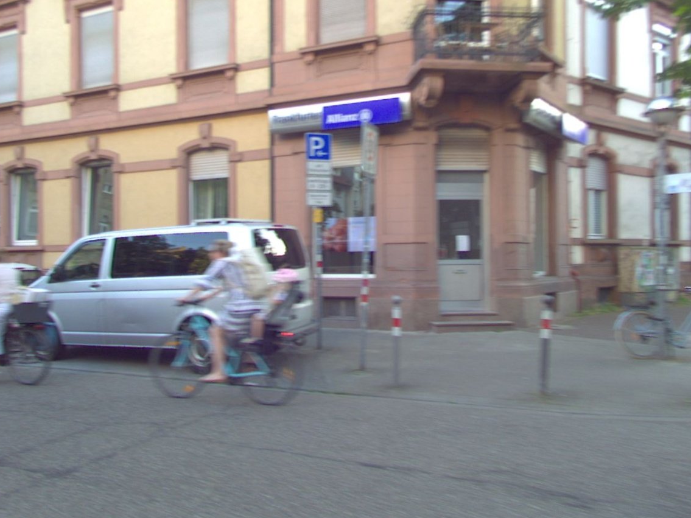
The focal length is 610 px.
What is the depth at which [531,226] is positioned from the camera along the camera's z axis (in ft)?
39.9

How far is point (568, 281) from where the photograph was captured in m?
13.7

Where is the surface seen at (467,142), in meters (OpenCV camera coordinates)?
(2.34, -2.18, 11.84)

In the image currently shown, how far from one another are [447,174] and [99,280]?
671 cm

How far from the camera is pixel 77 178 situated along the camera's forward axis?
15.0 m

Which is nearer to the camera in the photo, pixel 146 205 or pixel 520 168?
pixel 520 168

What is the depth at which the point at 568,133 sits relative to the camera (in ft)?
41.4

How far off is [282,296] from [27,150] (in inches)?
500

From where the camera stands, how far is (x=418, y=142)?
37.5 feet

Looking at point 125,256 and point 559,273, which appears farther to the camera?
point 559,273

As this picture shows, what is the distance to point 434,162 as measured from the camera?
37.5ft

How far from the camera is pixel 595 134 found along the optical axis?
1512cm

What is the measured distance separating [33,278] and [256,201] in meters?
6.15

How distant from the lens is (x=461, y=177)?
11975 millimetres

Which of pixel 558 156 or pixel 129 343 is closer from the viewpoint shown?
pixel 129 343

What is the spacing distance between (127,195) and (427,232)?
7.41 metres

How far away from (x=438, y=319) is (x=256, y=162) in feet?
16.5

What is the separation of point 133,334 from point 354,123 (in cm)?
558

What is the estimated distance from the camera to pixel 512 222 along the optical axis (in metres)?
11.7

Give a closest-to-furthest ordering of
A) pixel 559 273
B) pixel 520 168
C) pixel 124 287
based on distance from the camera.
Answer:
pixel 124 287 → pixel 520 168 → pixel 559 273

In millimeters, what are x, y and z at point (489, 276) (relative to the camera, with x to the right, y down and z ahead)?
(2788, 321, 11999)

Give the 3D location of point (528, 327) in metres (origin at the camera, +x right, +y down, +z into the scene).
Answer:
(3.38, 1.24, 11.47)

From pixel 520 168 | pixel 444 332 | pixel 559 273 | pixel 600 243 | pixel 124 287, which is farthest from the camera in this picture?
pixel 600 243
